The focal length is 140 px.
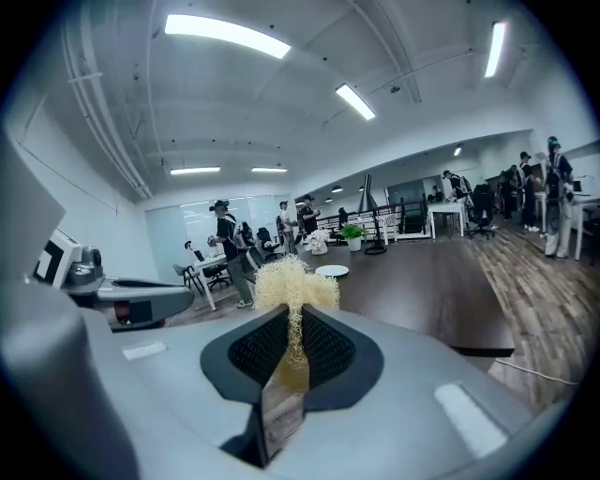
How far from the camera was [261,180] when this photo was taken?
508.9cm

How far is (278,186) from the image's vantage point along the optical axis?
5.50m

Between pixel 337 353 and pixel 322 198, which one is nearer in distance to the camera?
pixel 337 353

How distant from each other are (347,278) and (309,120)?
3991 millimetres

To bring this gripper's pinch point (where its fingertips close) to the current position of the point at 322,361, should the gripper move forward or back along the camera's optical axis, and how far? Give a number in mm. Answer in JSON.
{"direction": "back", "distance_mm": 32}

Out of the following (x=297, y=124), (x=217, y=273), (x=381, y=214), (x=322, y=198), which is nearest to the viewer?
(x=217, y=273)

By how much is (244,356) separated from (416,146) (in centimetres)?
427.4

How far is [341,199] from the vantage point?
17.499ft

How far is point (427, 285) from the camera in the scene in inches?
13.80

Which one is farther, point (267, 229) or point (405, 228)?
point (267, 229)

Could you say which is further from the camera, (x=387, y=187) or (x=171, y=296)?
(x=387, y=187)

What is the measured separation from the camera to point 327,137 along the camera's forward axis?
3769 millimetres

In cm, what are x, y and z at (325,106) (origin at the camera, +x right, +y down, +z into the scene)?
(62.9, -299.6, 259.2)

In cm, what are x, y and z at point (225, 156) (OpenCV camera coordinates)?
(-215.3, -234.5, 360.4)

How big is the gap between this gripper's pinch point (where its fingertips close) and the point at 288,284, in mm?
14

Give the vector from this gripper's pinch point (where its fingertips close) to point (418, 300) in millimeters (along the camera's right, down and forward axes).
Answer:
(341, 128, 200)

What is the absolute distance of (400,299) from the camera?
0.34m

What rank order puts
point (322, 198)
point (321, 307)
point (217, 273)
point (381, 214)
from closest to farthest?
point (321, 307) < point (217, 273) < point (381, 214) < point (322, 198)

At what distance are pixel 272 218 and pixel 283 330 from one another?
5.28 m

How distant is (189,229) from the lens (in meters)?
3.63

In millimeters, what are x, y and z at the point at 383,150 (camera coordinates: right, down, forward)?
(2196, -2197, 3022)

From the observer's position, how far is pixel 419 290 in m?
0.35

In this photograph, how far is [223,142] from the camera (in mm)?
3131

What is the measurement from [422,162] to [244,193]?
5811mm

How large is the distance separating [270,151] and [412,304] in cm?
500.8

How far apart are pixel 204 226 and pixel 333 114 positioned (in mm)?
4766

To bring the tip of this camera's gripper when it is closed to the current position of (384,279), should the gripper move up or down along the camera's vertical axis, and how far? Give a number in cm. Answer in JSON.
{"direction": "down", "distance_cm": 11.5}
